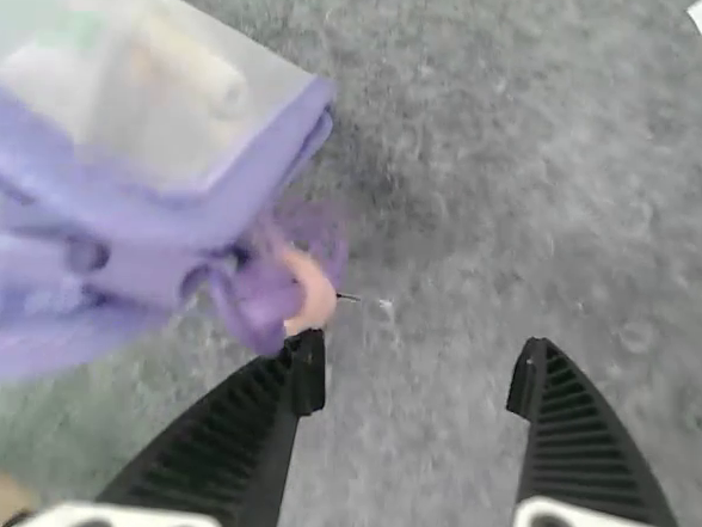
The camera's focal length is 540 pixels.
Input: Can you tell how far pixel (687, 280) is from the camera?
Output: about 8.8 inches
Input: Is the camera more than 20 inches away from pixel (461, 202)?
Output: no
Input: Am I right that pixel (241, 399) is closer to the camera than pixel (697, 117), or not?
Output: yes
